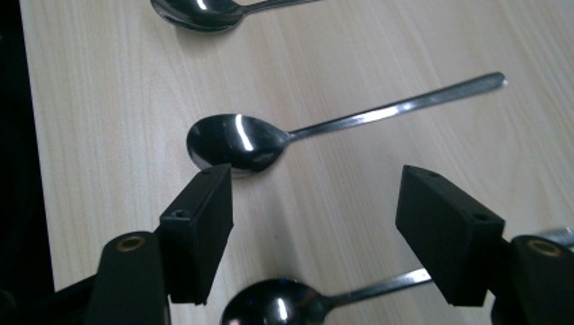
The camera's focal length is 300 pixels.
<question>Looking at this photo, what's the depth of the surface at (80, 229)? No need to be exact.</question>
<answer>15 centimeters</answer>
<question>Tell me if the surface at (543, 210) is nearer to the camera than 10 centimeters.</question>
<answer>Nope</answer>
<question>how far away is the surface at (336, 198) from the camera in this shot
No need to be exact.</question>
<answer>16 centimeters</answer>
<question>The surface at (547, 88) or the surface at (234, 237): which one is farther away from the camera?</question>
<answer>The surface at (547, 88)</answer>
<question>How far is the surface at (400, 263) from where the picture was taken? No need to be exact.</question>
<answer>15 centimeters</answer>
